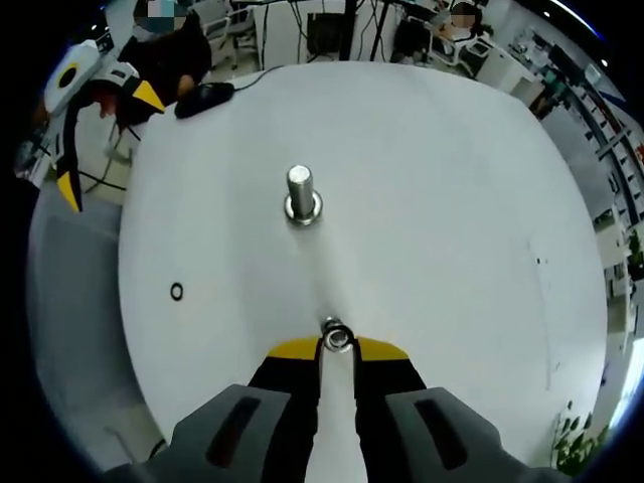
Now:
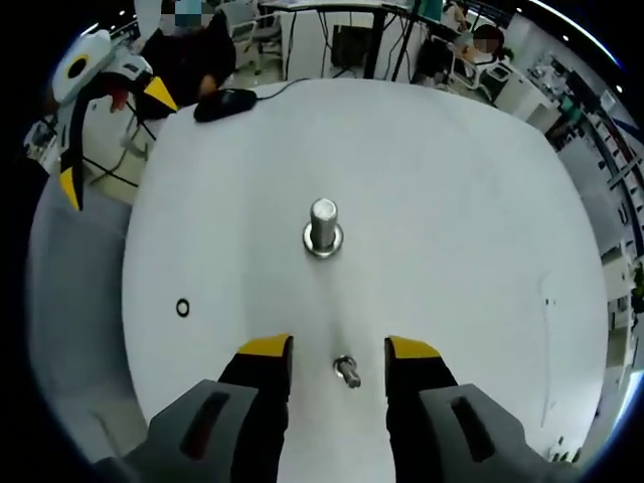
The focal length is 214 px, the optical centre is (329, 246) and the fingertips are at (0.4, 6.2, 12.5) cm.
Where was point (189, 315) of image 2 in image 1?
[184, 298]
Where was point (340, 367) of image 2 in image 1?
[329, 334]
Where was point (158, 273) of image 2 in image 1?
[152, 261]
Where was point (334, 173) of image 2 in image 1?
[312, 149]
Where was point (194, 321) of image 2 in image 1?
[189, 304]
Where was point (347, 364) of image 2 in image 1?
[336, 330]
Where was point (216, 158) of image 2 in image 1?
[199, 148]
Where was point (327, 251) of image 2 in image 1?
[308, 218]
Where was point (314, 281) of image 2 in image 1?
[298, 249]
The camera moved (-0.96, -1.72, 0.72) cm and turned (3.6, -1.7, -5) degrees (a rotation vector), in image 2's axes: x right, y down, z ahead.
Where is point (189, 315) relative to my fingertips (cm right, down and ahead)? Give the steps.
Same point in image 1: (184, 298)
Lens distortion: too large to triangulate
Depth ≈ 16.7 cm
Right of the camera ≈ -13.6 cm
Down from the camera ≈ 6.7 cm
Offset = (right, down, depth) - fingertips = (-13.6, 6.7, 16.7) - (0.4, 6.2, 12.5) = (-14.0, 0.5, 4.2) cm
Between the fingers? no
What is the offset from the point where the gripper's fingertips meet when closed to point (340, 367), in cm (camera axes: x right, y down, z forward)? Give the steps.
Same point in image 1: (329, 334)
Lens distortion: too large to triangulate
Depth ≈ 15.3 cm
Right of the camera ≈ 0.9 cm
Down from the camera ≈ 9.8 cm
Offset = (right, down, depth) - fingertips = (0.9, 9.8, 15.3) - (0.4, 6.2, 12.5) = (0.5, 3.6, 2.8) cm
Between the fingers? no
